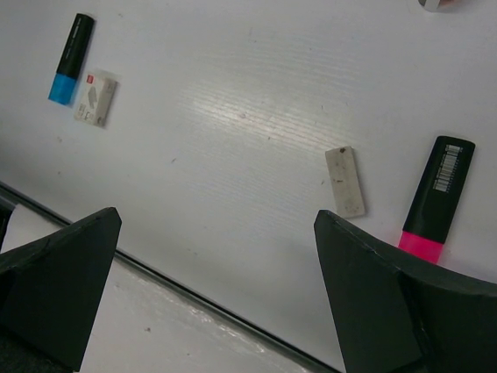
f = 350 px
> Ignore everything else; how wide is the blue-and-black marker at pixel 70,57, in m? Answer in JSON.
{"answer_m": 0.024}
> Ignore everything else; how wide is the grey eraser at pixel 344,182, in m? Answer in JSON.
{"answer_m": 0.021}
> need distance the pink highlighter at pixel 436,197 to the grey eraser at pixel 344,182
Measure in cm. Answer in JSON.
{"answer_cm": 6.2}
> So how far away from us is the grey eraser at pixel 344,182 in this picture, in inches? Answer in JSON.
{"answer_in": 10.4}
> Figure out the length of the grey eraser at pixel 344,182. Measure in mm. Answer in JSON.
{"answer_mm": 55}
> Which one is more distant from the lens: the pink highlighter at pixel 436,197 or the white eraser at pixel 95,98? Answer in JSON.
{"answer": "white eraser"}
